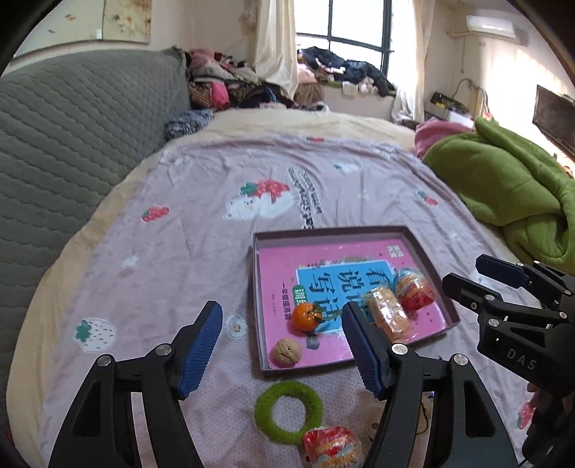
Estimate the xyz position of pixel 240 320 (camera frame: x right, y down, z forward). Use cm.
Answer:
(-5.8, 9.9, 28.4)

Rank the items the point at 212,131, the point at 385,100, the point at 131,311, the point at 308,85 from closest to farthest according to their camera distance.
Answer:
1. the point at 131,311
2. the point at 212,131
3. the point at 308,85
4. the point at 385,100

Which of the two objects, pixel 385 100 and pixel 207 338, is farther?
pixel 385 100

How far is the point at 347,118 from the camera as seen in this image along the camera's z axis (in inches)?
47.54

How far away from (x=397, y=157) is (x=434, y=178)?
0.172 metres

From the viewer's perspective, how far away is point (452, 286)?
0.128 meters

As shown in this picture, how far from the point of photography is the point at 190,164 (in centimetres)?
60.6

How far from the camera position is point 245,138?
75.0 cm

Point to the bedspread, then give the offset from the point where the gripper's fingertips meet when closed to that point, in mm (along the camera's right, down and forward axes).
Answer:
(180, 230), offset (-204, -66, 274)

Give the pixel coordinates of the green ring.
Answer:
(288,411)

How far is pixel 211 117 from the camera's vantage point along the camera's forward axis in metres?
1.139

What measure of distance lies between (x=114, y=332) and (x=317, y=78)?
109.70 inches

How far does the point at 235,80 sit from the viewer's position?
137.6cm

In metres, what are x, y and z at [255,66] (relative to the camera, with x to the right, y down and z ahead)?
(-0.281, -1.795, 1.656)

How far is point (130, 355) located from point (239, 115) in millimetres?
1379

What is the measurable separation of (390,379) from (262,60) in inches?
98.25

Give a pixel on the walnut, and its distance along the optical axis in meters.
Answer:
(286, 352), 0.234 meters

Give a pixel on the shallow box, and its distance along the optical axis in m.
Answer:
[257,288], 0.314 m

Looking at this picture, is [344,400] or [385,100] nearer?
[344,400]

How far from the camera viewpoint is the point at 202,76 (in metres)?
1.244

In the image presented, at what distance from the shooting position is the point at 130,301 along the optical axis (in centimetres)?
28.3
